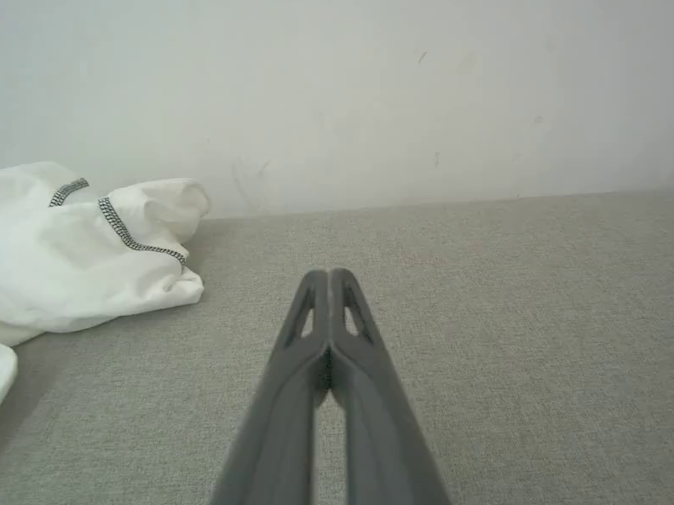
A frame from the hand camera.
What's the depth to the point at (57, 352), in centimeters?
28.9 cm

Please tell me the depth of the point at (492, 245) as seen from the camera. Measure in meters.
0.345 m

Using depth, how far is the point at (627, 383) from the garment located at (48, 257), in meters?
0.358 m

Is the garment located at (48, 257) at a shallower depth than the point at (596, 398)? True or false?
false

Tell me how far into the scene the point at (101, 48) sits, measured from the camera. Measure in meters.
0.440 m

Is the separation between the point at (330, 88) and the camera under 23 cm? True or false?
false

